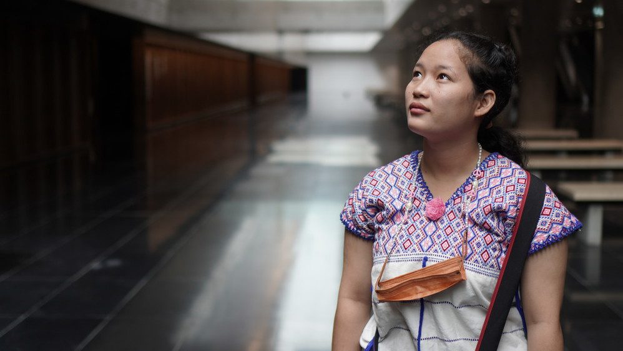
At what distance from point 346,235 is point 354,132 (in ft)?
64.3

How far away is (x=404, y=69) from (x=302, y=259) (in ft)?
129

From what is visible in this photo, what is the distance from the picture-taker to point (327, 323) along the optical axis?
14.7 ft

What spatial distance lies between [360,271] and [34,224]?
6.50 m

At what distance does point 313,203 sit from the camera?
8898 mm

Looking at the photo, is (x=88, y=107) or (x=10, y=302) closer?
(x=10, y=302)

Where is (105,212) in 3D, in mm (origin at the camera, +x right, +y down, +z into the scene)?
(-2308, 416, 8258)

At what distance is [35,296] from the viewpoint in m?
5.09

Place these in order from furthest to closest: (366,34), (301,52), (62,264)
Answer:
(366,34) → (301,52) → (62,264)

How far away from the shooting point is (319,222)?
768cm

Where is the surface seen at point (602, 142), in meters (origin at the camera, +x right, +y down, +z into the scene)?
(4.64, -0.52, 11.78)

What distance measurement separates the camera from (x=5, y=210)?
27.0 feet

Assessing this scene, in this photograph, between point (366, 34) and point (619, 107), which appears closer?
point (619, 107)

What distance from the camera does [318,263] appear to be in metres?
5.95

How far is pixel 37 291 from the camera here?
521cm

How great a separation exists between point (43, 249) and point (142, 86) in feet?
45.6

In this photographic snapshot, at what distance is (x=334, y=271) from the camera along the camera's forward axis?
5730mm

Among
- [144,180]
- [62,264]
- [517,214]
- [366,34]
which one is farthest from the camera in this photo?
[366,34]

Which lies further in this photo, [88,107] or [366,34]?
[366,34]

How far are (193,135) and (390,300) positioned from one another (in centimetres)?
1799

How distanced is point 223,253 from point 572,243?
3.13 m

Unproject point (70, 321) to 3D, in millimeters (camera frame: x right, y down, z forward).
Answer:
(-1495, 903, 4574)

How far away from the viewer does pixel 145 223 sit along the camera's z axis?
25.1 ft
